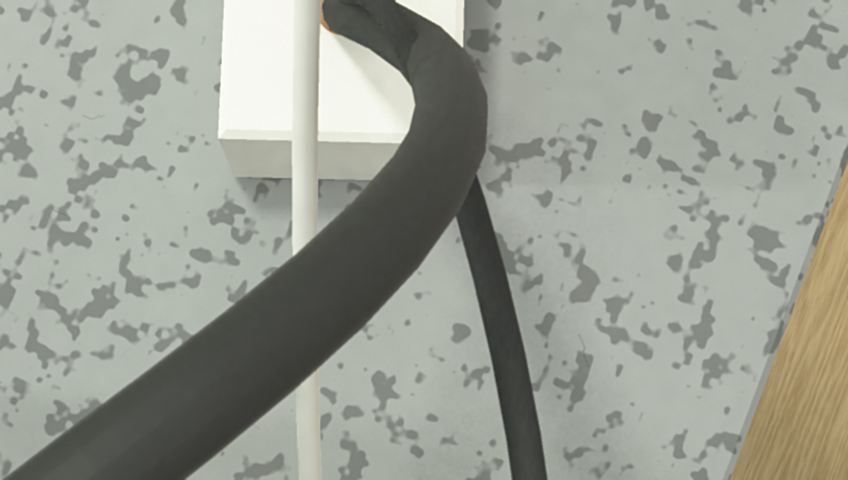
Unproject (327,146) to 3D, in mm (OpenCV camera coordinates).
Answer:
(-24, -23, 517)

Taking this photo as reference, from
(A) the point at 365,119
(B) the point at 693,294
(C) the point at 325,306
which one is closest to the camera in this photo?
(C) the point at 325,306

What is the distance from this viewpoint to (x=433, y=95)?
0.339 m

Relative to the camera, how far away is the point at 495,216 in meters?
0.554

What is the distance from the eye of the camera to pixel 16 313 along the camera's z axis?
549mm

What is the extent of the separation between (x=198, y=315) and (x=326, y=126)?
2.80 inches

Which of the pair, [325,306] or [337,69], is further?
[337,69]

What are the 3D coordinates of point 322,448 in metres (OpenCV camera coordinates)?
(-0.027, 0.054, 0.542)

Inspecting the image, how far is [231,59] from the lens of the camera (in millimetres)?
514

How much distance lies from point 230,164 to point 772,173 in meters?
0.145

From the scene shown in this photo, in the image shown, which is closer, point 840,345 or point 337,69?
point 337,69

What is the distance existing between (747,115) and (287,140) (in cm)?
13.0

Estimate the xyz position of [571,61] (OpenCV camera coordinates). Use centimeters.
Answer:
(4.0, -4.8, 56.2)

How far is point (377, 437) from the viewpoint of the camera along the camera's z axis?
54.3 centimetres

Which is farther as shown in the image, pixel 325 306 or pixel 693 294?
pixel 693 294

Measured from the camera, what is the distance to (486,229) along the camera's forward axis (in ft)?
1.175

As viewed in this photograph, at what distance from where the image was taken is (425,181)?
11.36 inches

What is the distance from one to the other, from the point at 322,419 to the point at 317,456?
0.333 feet

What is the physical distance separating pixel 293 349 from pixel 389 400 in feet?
0.985

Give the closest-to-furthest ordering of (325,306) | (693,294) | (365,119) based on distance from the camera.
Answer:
(325,306) < (365,119) < (693,294)

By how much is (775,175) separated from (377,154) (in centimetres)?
11.1

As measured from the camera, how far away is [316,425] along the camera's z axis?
0.436 m

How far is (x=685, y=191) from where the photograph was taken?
55.5 cm
